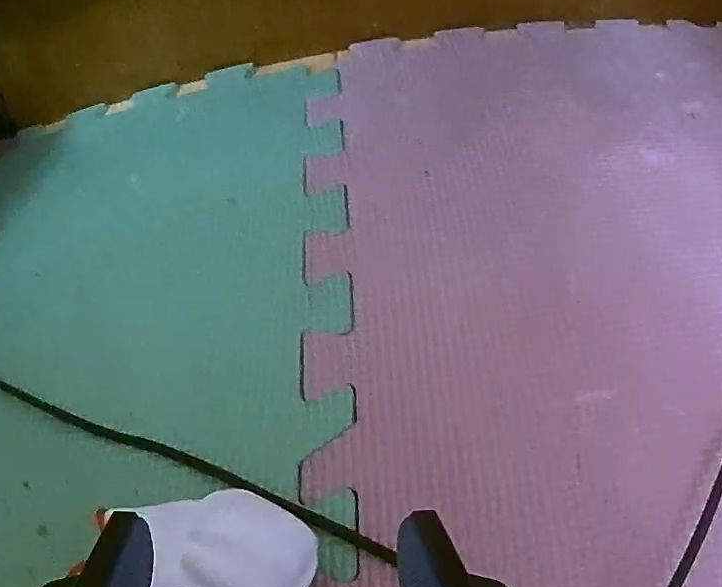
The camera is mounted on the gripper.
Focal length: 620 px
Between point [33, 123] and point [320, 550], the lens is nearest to point [320, 550].
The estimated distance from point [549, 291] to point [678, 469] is 0.09 m.
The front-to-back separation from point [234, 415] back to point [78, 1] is 0.10 m.
